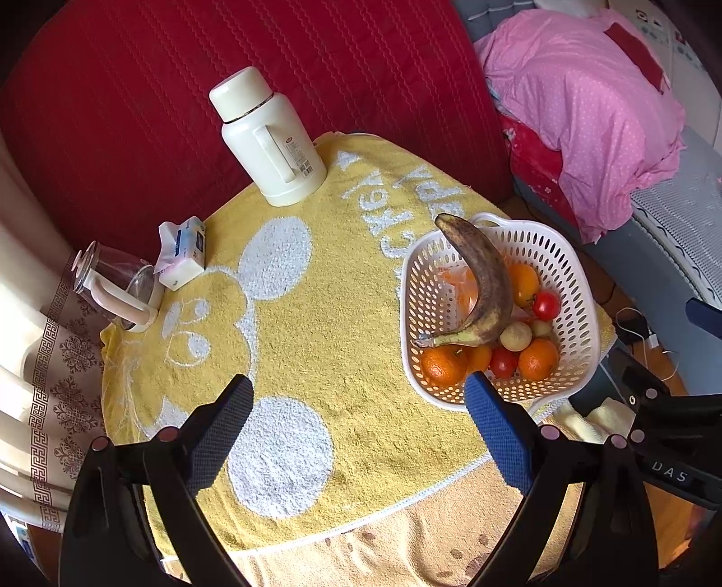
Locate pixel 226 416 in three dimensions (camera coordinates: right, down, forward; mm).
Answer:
(-49, 43, 87)

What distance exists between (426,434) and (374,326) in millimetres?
129

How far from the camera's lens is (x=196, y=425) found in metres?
0.074

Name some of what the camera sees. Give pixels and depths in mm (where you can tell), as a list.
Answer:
- cream thermos (271, 136): 321 mm
- glass jug (118, 289)
- tissue pack (183, 253): 426 mm
- brown overripe banana (483, 280): 211 mm
- yellow towel-covered table (316, 316): 334 mm
- white perforated basket (420, 280): 263 mm

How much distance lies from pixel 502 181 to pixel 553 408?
1.220 meters

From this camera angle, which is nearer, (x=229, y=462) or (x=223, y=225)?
(x=229, y=462)

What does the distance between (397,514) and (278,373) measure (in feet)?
0.680

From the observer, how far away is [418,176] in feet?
1.321

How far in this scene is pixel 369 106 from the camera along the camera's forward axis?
77.7cm

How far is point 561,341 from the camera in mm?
210

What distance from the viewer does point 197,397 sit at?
1.098 feet

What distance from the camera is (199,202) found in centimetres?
80.1

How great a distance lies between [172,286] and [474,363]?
517mm

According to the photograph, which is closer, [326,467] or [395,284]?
[326,467]

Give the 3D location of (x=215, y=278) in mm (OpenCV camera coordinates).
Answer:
(-242, -34, 428)

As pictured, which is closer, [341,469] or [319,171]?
[341,469]

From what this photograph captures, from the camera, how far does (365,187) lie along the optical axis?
41.9 centimetres

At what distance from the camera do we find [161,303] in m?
0.463
